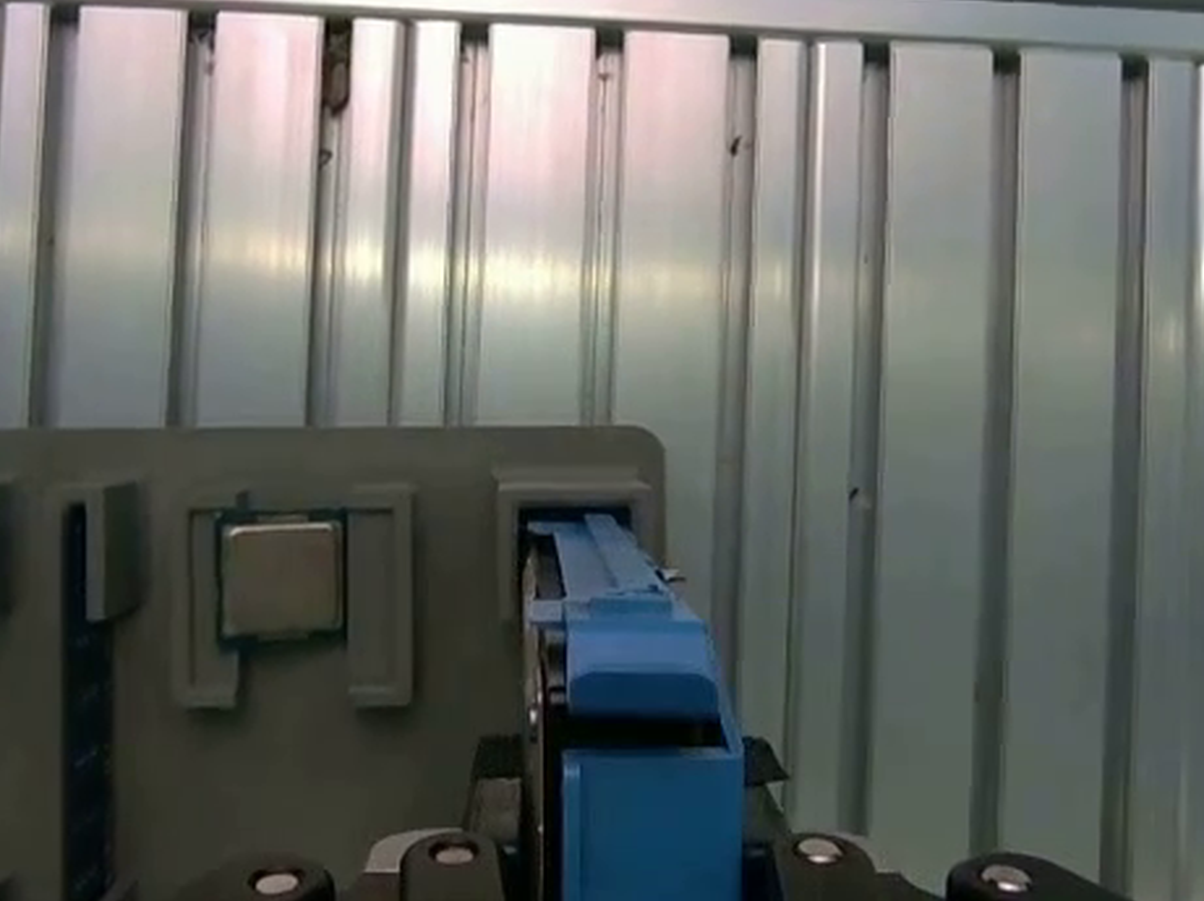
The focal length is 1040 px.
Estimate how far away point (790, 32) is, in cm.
30.7
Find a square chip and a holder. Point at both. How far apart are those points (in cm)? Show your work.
Square chip: at (272, 578), depth: about 28.0 cm
Holder: at (382, 617), depth: about 28.3 cm
Offset across the image: about 3.1 cm
Depth offset = 28.3 - 28.0 = 0.3 cm
Distance = sqrt(offset across the image^2 + depth offset^2) = sqrt(3.1^2 + 0.3^2) = 3.1 cm
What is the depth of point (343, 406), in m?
0.298
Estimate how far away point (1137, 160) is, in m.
0.311
